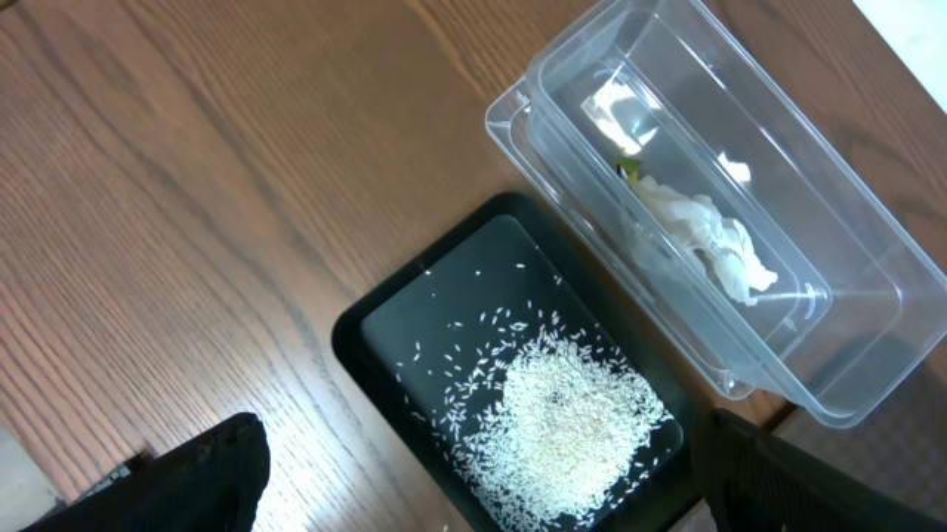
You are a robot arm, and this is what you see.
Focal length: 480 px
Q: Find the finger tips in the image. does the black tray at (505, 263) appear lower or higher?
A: In the image, the black tray at (505, 263) appears higher than the finger tips.
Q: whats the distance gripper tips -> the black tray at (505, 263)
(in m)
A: Something like 0.308 m.
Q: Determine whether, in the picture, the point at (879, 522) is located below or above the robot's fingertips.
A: In the picture, the point at (879, 522) is below the robot's fingertips.
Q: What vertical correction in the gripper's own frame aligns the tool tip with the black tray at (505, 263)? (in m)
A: Move the gripper 0.102 m down.
